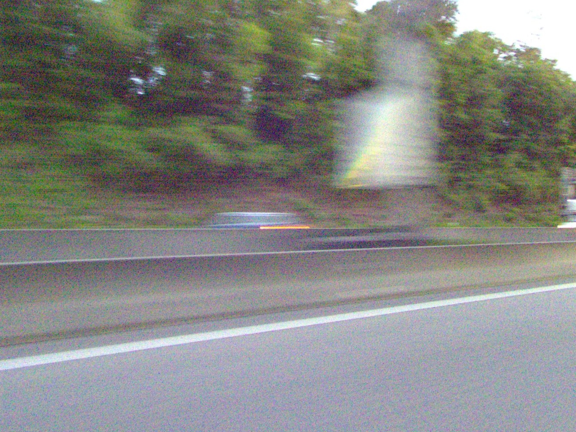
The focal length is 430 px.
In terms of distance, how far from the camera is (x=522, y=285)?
29.9 ft

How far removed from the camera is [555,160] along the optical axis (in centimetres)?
6355

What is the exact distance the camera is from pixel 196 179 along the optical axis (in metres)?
34.5

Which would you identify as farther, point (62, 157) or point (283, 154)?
point (283, 154)

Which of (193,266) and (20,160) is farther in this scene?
(20,160)

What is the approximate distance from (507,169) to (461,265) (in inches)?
2148

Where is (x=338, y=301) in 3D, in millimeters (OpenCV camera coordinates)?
(796, 1295, 6909)

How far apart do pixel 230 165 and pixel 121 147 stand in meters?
10.4

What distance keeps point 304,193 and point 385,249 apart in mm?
32145

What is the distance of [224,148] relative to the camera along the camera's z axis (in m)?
36.7

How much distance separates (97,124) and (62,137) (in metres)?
3.30

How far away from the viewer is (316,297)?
6.79 m

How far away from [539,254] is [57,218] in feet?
84.0

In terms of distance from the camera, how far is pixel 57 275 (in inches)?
195

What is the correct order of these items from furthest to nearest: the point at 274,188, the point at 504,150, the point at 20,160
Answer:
1. the point at 504,150
2. the point at 274,188
3. the point at 20,160

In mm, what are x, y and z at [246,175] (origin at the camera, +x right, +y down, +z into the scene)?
(-3749, -3448, 38811)

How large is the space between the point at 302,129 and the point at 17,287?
40309 mm

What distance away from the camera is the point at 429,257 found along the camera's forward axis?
8450 mm

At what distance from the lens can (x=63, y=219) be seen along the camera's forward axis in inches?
1013

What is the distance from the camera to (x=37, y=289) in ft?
16.0

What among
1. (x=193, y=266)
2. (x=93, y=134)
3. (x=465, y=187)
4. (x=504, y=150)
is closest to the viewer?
(x=193, y=266)

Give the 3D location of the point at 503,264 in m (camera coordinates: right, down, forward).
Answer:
(4.70, 1.01, 9.65)

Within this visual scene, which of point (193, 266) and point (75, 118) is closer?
point (193, 266)
